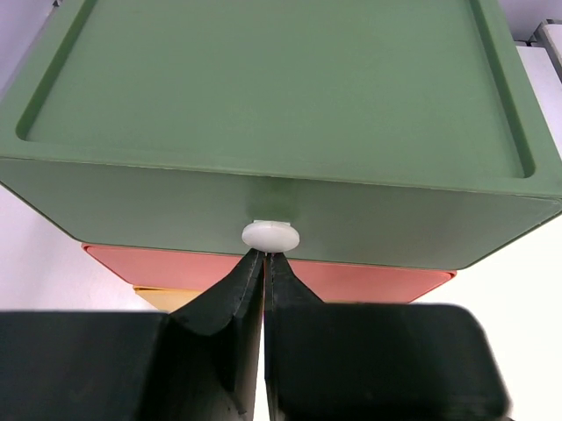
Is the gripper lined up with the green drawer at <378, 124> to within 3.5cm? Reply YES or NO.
NO.
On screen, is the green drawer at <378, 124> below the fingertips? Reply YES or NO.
NO.
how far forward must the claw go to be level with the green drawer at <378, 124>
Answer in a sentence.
For the fingertips to be even with the green drawer at <378, 124>, the arm must advance 1.4cm.
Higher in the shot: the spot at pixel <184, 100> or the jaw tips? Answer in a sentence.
In the shot, the spot at pixel <184, 100> appears higher than the jaw tips.
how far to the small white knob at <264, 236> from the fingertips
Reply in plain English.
Straight-line range from the fingertips to the small white knob at <264, 236>: 2.7cm.
